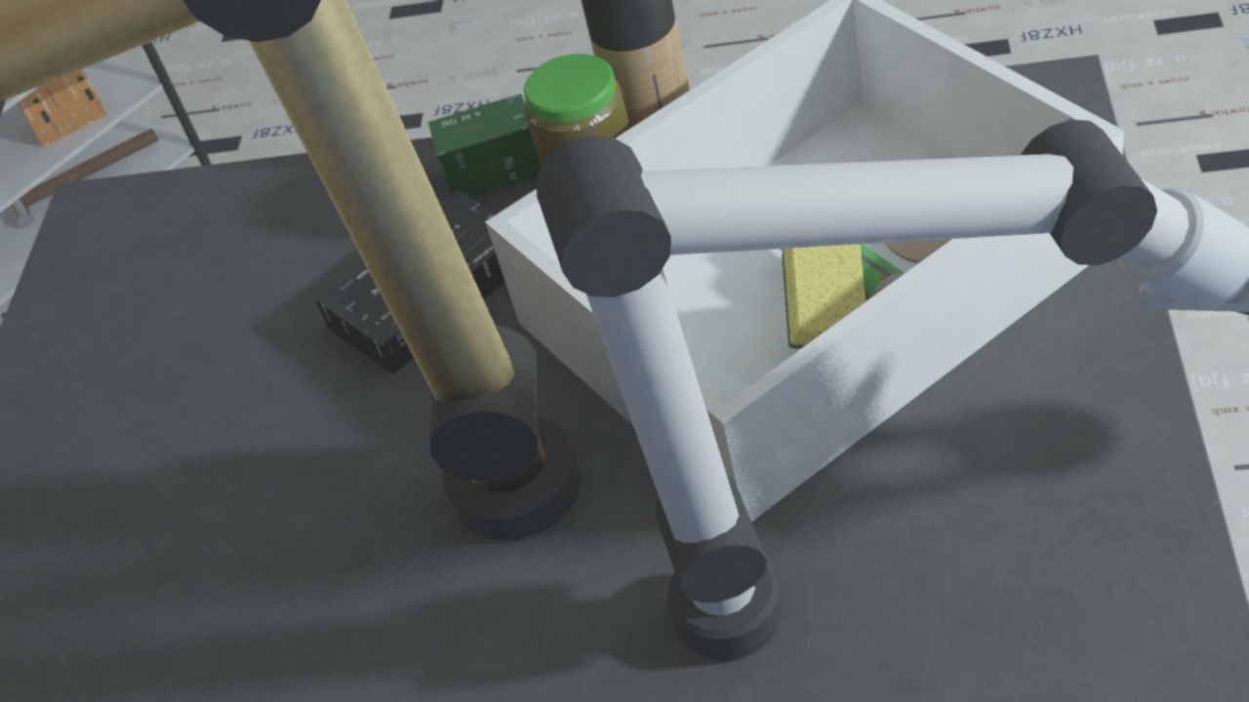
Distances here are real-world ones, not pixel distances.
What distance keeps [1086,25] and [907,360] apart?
70.55 inches

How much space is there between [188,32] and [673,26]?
7.162 feet

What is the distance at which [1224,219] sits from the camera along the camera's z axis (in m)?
0.974

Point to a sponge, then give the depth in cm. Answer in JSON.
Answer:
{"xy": [820, 290], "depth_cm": 122.2}

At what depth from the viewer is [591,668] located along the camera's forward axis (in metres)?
1.130

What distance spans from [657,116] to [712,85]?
0.186 feet

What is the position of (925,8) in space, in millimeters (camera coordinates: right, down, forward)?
(546, -622, 2913)

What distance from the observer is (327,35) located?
90.8cm

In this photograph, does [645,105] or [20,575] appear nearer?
[20,575]

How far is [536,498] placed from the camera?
1197mm

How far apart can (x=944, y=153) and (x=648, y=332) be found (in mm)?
613

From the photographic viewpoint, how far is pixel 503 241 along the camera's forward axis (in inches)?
50.23

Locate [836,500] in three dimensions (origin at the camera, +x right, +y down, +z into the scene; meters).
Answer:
(0.157, 0.111, 1.189)

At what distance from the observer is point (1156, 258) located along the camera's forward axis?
37.89 inches

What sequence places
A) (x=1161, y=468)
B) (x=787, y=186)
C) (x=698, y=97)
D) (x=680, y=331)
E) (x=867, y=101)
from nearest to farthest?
(x=787, y=186) → (x=680, y=331) → (x=1161, y=468) → (x=698, y=97) → (x=867, y=101)

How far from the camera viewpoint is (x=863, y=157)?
143.2 centimetres

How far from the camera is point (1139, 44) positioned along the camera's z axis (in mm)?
2740
